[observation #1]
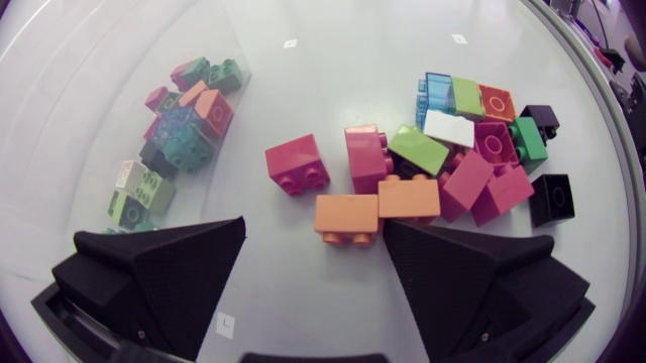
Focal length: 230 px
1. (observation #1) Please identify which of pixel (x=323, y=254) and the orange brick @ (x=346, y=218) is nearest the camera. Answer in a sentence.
Of pixel (x=323, y=254) and the orange brick @ (x=346, y=218), the camera is closer to the orange brick @ (x=346, y=218).
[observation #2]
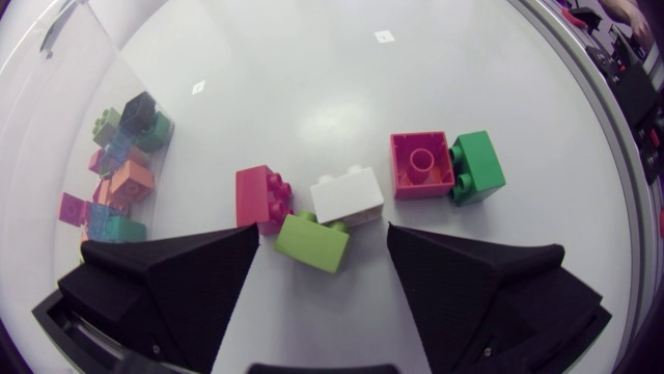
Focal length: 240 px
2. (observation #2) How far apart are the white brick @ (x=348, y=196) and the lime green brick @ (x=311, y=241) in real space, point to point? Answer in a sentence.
The direct distance between the white brick @ (x=348, y=196) and the lime green brick @ (x=311, y=241) works out to 2.6 cm.
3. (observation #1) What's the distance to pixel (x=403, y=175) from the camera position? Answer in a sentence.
Pixel (x=403, y=175) has a depth from the camera of 12.6 cm.
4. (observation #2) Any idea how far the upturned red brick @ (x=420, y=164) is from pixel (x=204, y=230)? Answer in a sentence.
distance from the upturned red brick @ (x=420, y=164) to pixel (x=204, y=230) is roughly 15.0 cm
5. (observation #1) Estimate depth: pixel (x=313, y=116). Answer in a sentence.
Judging by eye, pixel (x=313, y=116) is 18.2 cm from the camera.
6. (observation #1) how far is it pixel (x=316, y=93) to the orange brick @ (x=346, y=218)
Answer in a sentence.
Between pixel (x=316, y=93) and the orange brick @ (x=346, y=218), the distance is 12.3 cm.
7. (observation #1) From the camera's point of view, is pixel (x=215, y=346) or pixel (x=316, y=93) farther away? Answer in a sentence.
Given pixel (x=316, y=93) and pixel (x=215, y=346), the farther one from the lens is pixel (x=316, y=93).
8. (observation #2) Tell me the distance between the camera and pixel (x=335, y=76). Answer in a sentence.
Along the camera's viewing axis, pixel (x=335, y=76) is 17.9 cm out.
